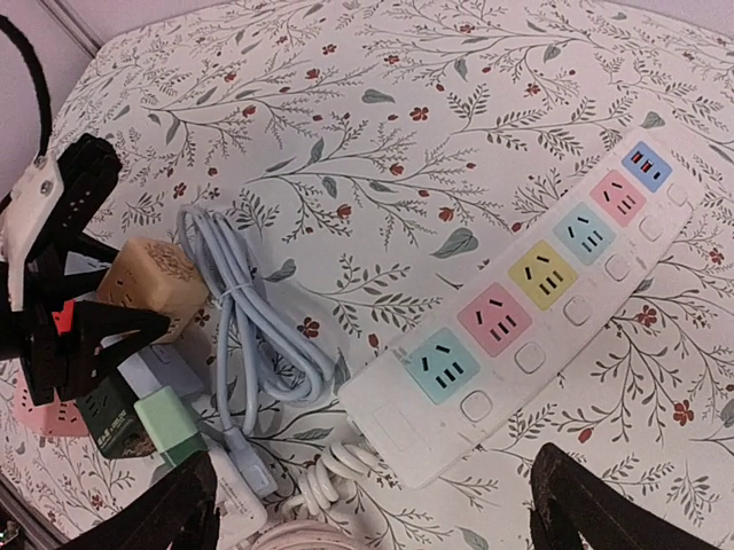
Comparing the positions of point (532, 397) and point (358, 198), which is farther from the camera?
point (358, 198)

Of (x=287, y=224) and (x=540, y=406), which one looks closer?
(x=540, y=406)

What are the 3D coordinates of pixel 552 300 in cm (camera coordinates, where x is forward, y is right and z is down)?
(21.8, 11.0, 1.7)

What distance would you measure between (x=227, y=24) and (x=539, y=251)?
485 millimetres

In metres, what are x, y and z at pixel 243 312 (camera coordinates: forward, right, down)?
(0.255, -0.084, 0.026)

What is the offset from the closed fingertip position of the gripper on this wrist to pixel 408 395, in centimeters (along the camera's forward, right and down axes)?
(12.4, 2.2, 1.8)

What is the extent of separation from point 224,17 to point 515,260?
505 millimetres

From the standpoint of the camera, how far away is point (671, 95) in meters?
0.275

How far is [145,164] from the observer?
0.371 m

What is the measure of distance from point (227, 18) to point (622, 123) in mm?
500

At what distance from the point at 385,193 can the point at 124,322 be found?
0.206 metres

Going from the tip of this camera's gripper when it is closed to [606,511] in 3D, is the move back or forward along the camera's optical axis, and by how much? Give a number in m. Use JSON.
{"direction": "back", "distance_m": 0.037}

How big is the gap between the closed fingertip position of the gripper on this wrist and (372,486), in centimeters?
16.3

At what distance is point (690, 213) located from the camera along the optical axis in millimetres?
224

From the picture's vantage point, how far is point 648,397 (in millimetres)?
210

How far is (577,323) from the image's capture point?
21.2cm

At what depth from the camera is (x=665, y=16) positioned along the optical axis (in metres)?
0.309

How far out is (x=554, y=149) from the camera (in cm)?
28.1

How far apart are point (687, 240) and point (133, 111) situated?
1.999 ft

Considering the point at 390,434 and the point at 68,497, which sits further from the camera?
the point at 68,497

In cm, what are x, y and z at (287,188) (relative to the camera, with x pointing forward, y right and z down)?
(31.7, -6.8, -7.1)

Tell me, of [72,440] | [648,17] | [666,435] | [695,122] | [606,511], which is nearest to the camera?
[606,511]

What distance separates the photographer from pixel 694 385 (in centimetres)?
20.3

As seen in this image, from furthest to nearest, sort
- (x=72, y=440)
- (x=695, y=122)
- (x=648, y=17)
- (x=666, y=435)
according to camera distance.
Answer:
(x=648, y=17)
(x=72, y=440)
(x=695, y=122)
(x=666, y=435)

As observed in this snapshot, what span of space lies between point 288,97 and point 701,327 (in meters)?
0.411

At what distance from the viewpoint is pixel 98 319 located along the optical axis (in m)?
0.176

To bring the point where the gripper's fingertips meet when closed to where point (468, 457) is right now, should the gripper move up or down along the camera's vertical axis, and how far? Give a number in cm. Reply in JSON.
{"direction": "down", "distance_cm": 6.5}
